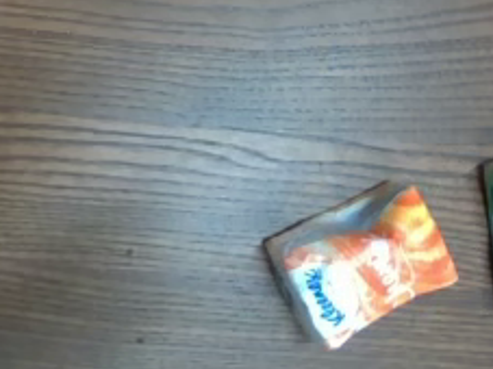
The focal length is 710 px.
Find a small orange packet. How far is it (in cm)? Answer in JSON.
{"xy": [363, 257], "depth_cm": 31.7}
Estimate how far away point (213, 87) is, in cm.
34.7
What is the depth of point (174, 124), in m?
0.344
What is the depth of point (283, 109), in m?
0.350
